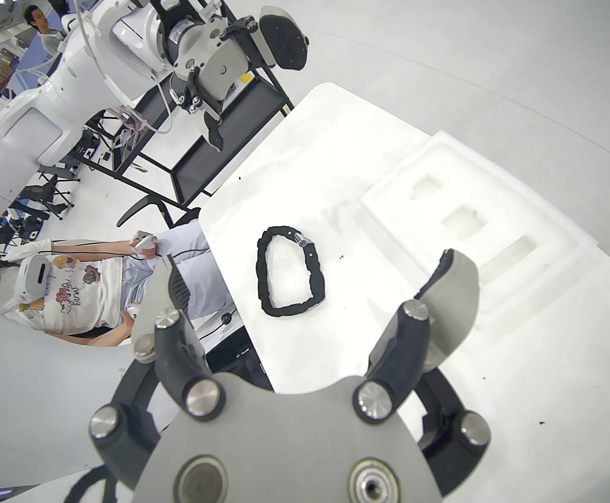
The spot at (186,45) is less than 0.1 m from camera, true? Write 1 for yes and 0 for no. 0
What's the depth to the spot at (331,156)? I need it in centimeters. approximately 58 cm
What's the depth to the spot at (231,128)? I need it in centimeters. approximately 127 cm
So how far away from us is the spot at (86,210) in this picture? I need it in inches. approximately 123 in
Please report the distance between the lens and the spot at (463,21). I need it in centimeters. approximately 116 cm
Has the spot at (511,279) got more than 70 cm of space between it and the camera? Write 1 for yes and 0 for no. 0
